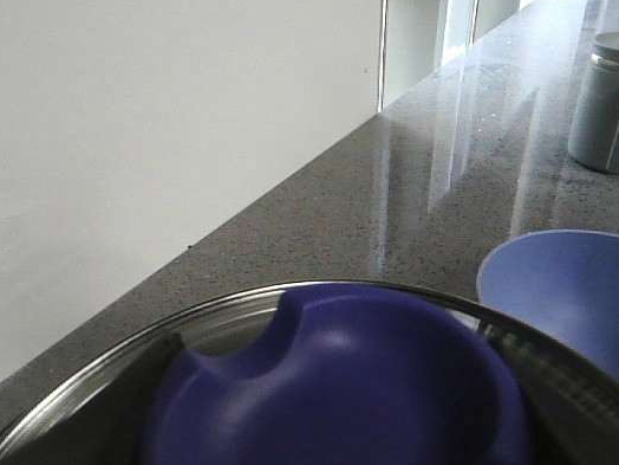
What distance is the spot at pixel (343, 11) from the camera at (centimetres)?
60.4 cm.

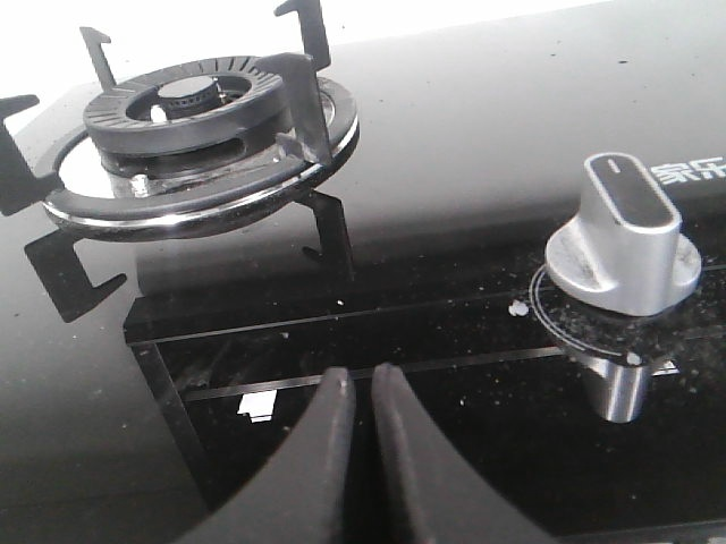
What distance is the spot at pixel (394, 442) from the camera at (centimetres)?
8.4 cm.

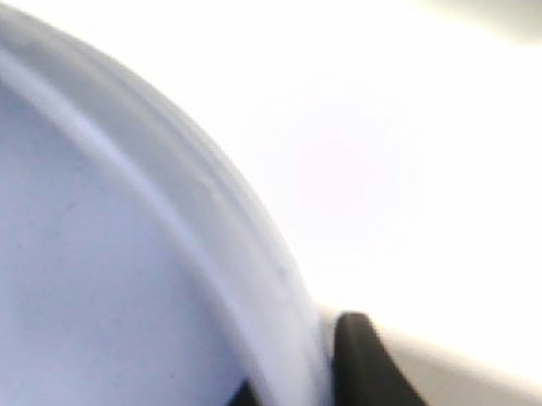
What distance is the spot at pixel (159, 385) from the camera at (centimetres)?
15.8 cm.

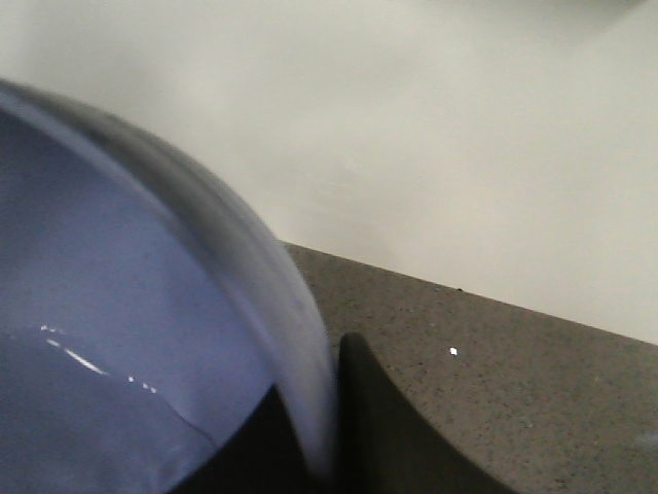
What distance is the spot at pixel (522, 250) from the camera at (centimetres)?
40.4 cm.

